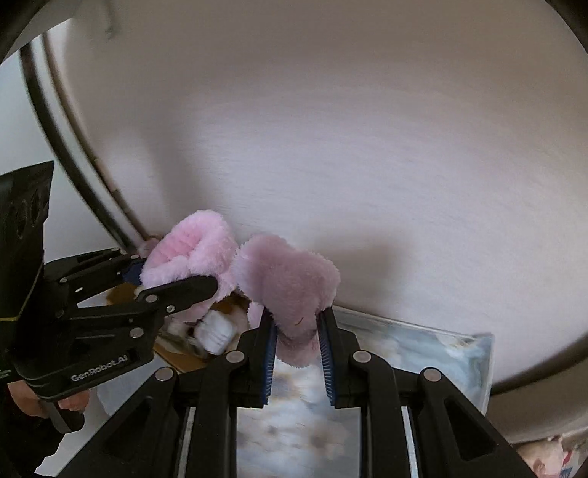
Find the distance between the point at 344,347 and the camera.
roughly 0.081 m
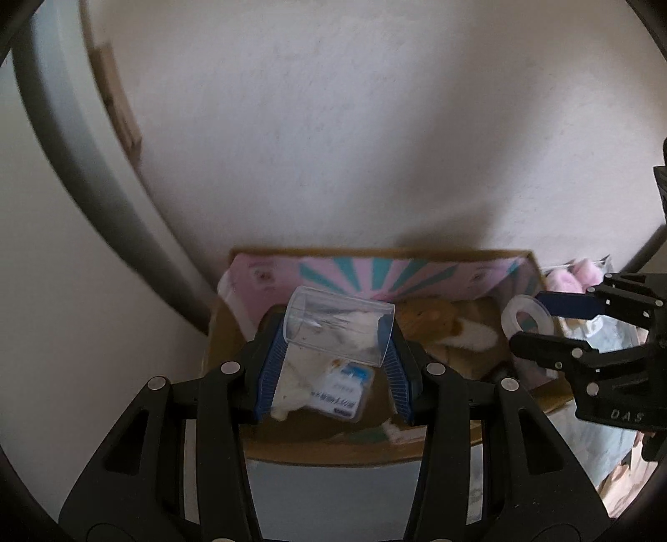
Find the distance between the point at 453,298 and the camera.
roughly 0.299 m
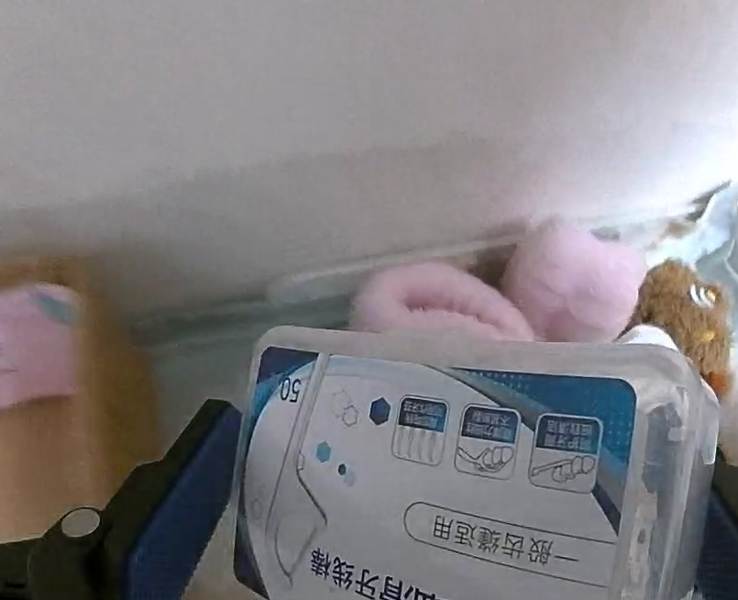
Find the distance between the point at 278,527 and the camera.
roughly 0.104 m
